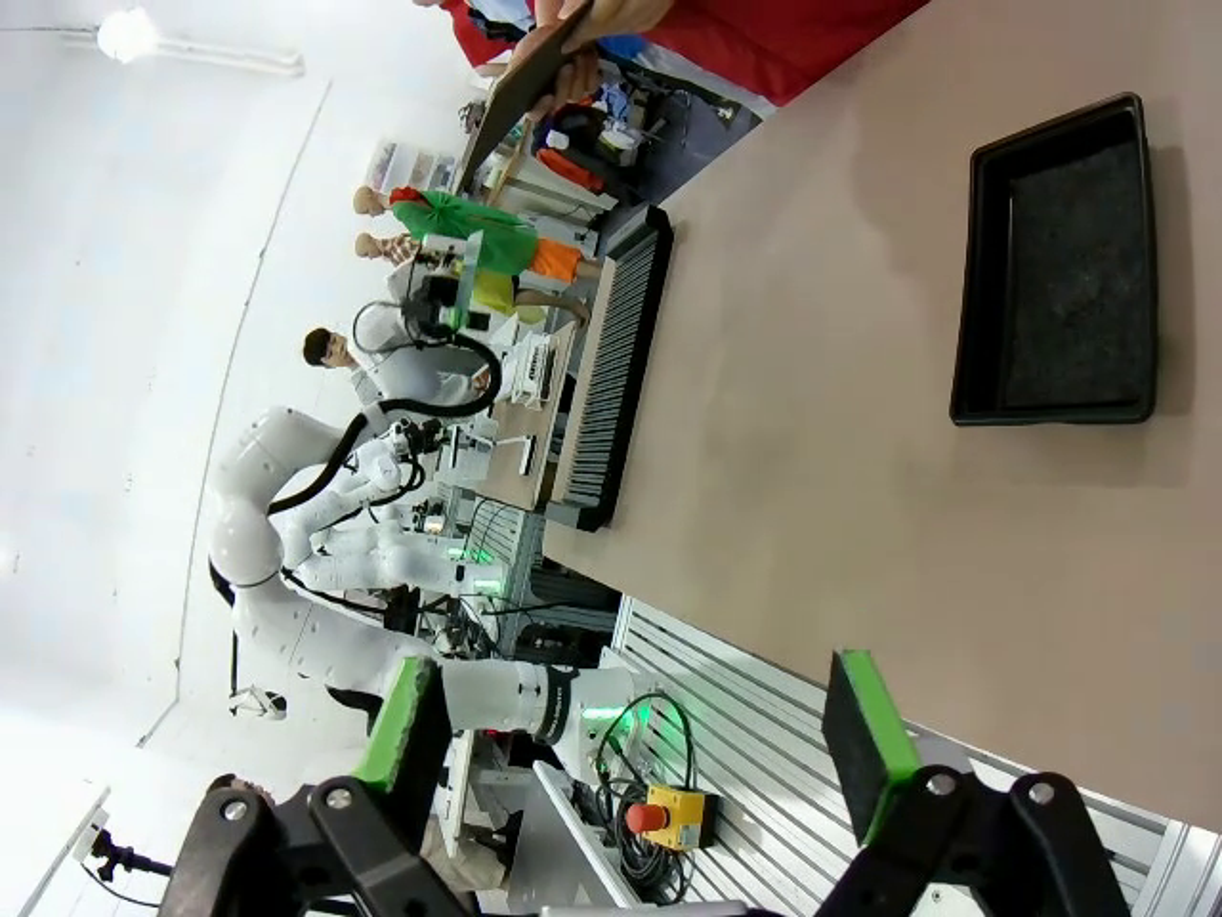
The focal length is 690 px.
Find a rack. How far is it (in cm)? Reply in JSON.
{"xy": [617, 362], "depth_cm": 100.4}
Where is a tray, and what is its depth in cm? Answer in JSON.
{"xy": [1058, 268], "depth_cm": 32.7}
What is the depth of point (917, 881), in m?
0.082
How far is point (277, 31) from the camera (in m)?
4.051
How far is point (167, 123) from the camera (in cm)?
415.6
